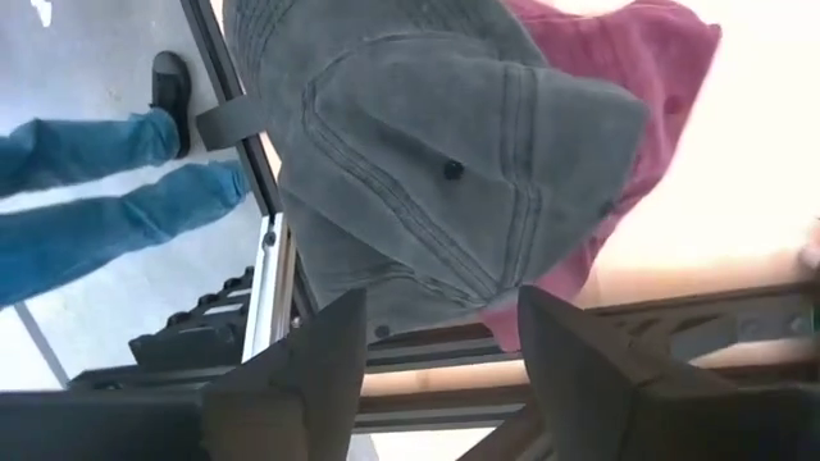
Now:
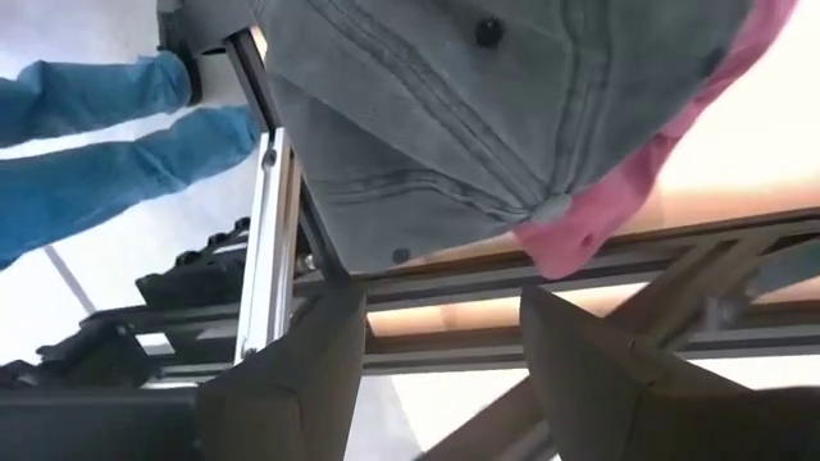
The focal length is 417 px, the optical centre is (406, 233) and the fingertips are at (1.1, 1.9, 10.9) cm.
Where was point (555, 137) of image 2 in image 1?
[504, 247]
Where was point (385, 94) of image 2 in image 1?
[373, 212]
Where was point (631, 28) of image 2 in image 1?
[553, 177]
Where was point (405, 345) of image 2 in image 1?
[385, 405]
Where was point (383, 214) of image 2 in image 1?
[368, 296]
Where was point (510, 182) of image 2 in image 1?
[470, 280]
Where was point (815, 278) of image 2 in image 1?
[714, 352]
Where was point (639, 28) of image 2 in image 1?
[557, 179]
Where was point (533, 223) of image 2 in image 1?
[489, 310]
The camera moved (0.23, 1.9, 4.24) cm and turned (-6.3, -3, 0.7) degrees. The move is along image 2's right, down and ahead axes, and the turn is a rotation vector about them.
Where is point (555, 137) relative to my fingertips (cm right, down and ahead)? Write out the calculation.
Same point in image 1: (504, 247)
Lens distortion: small
With the camera's turn undone = (504, 247) rotated by (6.3, 3, -0.7) degrees = (528, 200)
Disparity in y = 200 - 137 = 63 px
Pixels from centre = 200 - 233 = -33 px
Depth = (focal length × move down - pixels from centre × move ahead) / disparity = (417 × 1.9 - (-33) × 4.24) / 63 = (792.3 - (-139.92)) / 63 = 932.22 / 63 = 14.8 cm
Right of the camera = (x - centre x) × depth / focal length = (555 - 406) × 14.8 / 417 = 5.3 cm
Down from the camera = (y - centre y) × depth / focal length = (137 - 233) × 14.8 / 417 = -3.4 cm
From the fingertips = (right, down, depth) - fingertips = (5.3, -3.4, 14.8) - (1.1, 1.9, 10.9) = (4.2, -5.3, 3.9) cm
If I closed now, would that point be between the fingertips? no
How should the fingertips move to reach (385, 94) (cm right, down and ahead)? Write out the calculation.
Same point in image 1: (373, 212)
Lens distortion: small
With the camera's turn undone = (373, 212) rotated by (6.3, 3, -0.7) degrees = (394, 166)
Disparity in y = 166 - 94 = 72 px
Pixels from centre = 166 - 233 = -67 px
Depth = (focal length × move down - pixels from centre × move ahead) / disparity = (417 × 1.9 - (-67) × 4.24) / 72 = (792.3 - (-284.08)) / 72 = 1076.38 / 72 = 14.9 cm
Right of the camera = (x - centre x) × depth / focal length = (385 - 406) × 14.9 / 417 = -0.8 cm
Down from the camera = (y - centre y) × depth / focal length = (94 - 233) × 14.9 / 417 = -5.0 cm
From the fingertips = (right, down, depth) - fingertips = (-0.8, -5.0, 14.9) - (1.1, 1.9, 10.9) = (-1.9, -6.9, 4.0) cm
If I closed now, would that point be between the fingertips? no
